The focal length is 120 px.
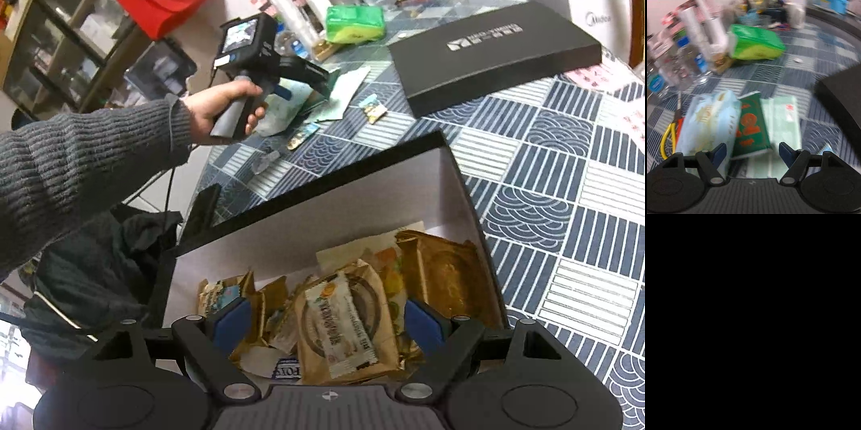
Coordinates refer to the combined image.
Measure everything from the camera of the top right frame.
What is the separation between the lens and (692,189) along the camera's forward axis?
4.7 cm

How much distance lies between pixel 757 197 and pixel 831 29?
2.306 ft

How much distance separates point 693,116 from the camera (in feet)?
0.569

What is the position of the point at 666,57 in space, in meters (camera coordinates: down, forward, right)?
(-0.135, 0.244, -0.229)

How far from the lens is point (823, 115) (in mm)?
209

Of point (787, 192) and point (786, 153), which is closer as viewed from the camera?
point (787, 192)

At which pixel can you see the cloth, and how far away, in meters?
[826, 131], 0.190 meters

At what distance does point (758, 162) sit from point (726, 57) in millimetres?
283

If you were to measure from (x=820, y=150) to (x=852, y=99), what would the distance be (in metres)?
0.112

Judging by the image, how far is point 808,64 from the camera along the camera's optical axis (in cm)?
29.6

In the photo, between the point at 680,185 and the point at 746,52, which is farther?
the point at 746,52

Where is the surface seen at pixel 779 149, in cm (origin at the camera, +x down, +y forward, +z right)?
(4.7, 12.9, 2.9)

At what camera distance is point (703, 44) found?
31.5cm

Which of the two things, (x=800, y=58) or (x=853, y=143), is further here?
(x=800, y=58)

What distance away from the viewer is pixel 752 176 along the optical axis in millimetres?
170

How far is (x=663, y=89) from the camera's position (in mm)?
335

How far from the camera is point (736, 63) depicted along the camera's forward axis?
1.146ft

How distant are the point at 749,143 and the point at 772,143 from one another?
0.037m
